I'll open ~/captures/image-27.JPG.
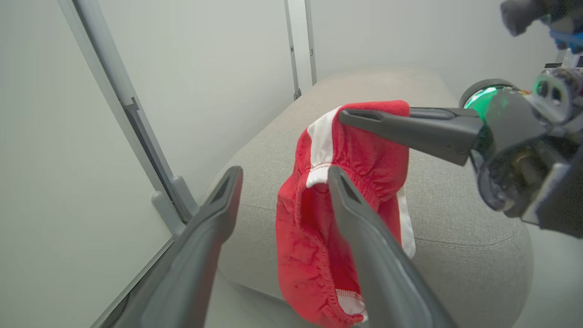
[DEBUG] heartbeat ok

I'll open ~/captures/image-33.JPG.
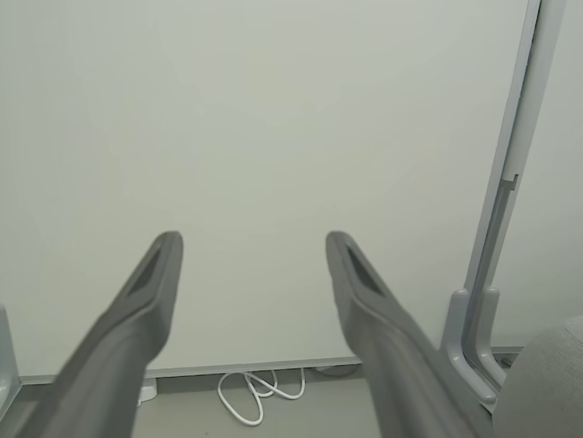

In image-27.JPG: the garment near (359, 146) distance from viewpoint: 16 centimeters
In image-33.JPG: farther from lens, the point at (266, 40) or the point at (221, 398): the point at (221, 398)
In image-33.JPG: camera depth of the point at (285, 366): 83 centimeters
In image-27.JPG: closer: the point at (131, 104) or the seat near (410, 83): the point at (131, 104)
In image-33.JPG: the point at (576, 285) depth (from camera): 94 centimeters
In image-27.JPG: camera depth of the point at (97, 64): 48 centimeters
